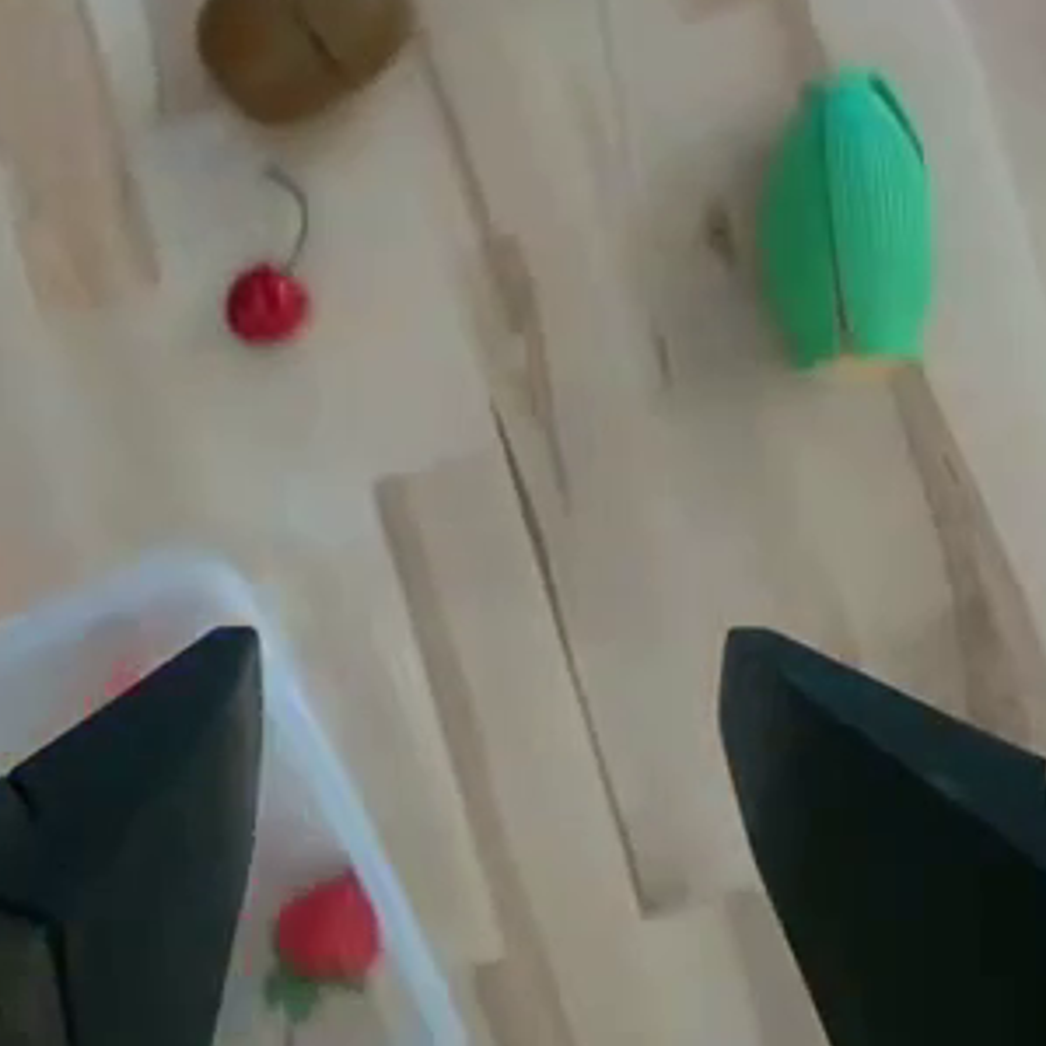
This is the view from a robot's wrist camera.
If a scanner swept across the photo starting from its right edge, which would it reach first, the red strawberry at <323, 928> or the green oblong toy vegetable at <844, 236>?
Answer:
the green oblong toy vegetable
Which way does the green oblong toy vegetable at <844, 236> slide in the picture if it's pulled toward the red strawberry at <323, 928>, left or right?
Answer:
left
